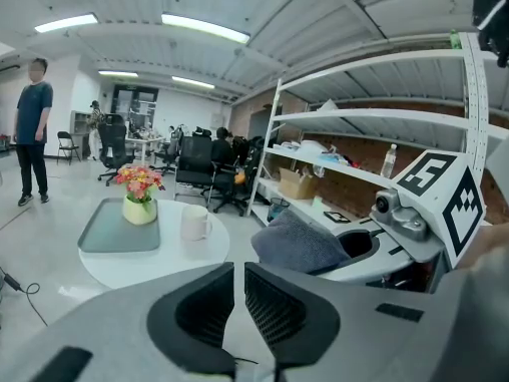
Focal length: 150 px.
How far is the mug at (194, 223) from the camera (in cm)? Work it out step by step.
Real span ≈ 8.2 cm
Endpoints: (181, 223), (208, 223)
Span in pixels = 208 - 181 = 27 px
Depth = focal length · real span / span in pixels = 150 · 8.2 / 27 = 45.6 cm
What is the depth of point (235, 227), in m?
1.851
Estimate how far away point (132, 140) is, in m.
2.348
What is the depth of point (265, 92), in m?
3.342
